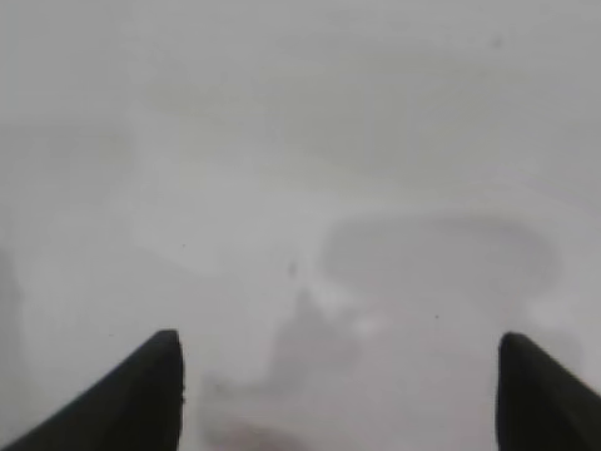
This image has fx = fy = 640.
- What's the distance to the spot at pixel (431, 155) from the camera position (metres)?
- 0.233 m
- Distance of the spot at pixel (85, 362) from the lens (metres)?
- 0.250 m
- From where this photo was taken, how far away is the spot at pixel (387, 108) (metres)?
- 0.240 m
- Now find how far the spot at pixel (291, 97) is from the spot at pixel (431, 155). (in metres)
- 0.059 m
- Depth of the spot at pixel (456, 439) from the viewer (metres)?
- 0.216 m
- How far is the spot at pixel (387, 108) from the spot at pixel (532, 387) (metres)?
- 0.156 m
